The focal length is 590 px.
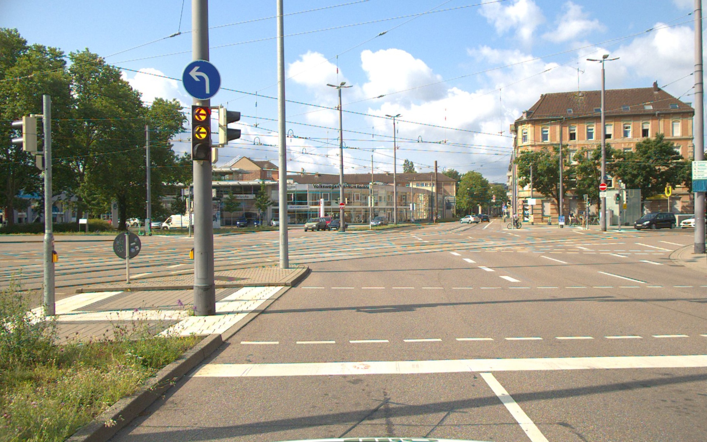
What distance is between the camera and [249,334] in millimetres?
7875

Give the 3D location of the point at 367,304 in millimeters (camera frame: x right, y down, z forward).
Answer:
(152, 1502, 10716)

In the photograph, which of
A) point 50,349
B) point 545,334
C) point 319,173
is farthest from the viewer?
point 319,173

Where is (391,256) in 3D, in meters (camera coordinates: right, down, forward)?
(1.28, 1.45, 23.39)

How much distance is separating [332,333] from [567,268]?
12.9m

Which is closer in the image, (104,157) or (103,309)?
(103,309)

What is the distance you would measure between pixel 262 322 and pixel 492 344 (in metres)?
3.45

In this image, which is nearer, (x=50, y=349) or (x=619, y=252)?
(x=50, y=349)

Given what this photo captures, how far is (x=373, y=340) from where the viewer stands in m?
7.57

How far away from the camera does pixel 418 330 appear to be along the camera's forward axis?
8.39 m

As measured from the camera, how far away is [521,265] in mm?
19888

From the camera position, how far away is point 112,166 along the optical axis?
7898cm

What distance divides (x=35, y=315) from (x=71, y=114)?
6243cm

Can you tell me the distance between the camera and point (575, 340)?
7658mm

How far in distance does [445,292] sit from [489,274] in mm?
4537

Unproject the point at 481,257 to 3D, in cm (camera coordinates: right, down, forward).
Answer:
(470, 147, 2291)

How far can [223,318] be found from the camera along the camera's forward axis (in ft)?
29.8

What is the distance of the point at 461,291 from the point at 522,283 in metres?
2.52

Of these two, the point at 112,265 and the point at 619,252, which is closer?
the point at 112,265

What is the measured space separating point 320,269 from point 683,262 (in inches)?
526

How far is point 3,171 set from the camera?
197ft

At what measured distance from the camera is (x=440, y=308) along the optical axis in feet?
34.0

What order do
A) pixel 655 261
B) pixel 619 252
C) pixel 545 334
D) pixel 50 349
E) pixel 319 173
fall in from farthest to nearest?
pixel 319 173, pixel 619 252, pixel 655 261, pixel 545 334, pixel 50 349
